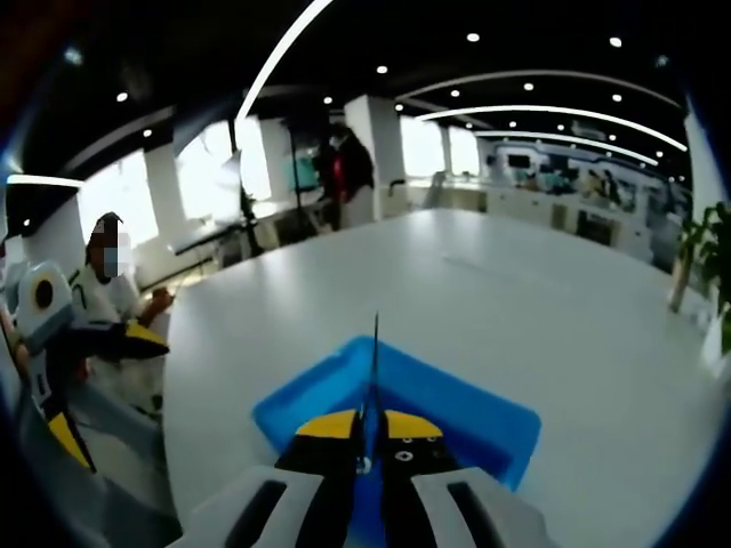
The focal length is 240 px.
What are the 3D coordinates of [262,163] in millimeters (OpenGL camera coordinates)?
(-1740, 2123, -3294)

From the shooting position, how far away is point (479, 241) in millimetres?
615

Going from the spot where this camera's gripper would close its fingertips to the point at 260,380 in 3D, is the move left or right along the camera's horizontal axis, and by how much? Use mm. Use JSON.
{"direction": "left", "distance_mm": 126}

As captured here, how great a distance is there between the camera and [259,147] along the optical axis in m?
3.165

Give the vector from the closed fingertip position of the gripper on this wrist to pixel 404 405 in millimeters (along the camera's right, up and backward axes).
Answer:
(28, -38, -70)

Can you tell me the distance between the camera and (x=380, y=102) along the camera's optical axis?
304.4cm

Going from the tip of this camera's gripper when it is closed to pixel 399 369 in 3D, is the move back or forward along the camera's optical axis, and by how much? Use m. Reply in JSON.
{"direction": "forward", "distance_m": 0.069}

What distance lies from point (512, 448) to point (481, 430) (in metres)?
0.030

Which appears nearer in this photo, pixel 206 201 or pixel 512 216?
pixel 512 216

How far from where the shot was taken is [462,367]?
23.5cm

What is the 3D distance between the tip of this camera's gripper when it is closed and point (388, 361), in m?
0.077

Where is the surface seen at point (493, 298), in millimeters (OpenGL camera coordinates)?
(198, -8, -347)

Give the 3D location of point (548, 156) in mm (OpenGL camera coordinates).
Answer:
(3806, 2878, -3436)

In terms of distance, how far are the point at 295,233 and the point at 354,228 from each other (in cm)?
196.6

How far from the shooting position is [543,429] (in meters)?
0.145

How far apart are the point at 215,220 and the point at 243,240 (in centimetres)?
110.4

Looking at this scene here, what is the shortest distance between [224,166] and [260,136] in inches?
133.87

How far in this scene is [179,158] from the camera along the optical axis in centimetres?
244.2

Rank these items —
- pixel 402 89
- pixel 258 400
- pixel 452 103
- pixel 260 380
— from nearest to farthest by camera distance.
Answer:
pixel 258 400, pixel 260 380, pixel 402 89, pixel 452 103

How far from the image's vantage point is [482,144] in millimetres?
4707

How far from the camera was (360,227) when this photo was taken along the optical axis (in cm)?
87.2

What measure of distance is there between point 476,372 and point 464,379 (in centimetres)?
1.7

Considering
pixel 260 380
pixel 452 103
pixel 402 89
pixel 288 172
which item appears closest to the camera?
pixel 260 380

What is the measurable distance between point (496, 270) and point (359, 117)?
3970 millimetres

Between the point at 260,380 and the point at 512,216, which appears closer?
the point at 260,380

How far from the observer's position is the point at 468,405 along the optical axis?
153 millimetres

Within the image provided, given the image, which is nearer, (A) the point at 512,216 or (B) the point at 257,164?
(A) the point at 512,216
